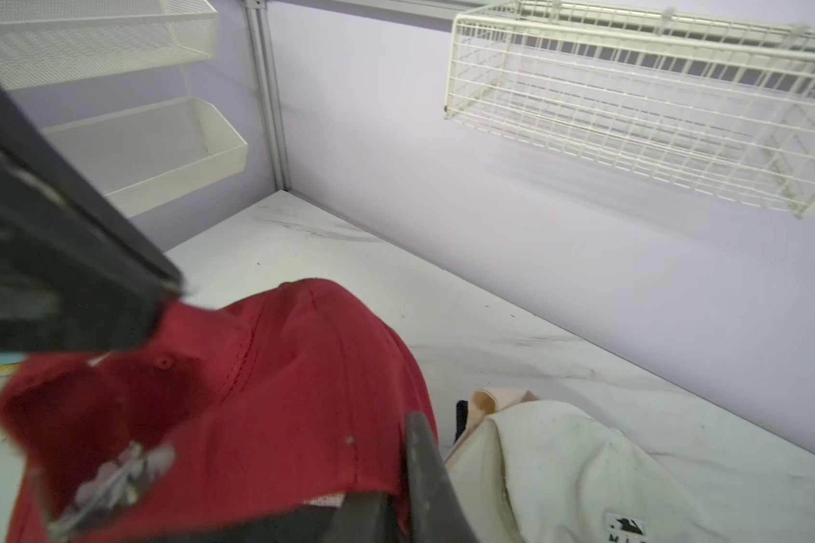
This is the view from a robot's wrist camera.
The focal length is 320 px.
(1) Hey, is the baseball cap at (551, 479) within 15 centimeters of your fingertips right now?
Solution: nope
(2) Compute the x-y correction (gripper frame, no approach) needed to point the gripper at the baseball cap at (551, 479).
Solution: right by 14.5 centimeters, down by 23.1 centimeters
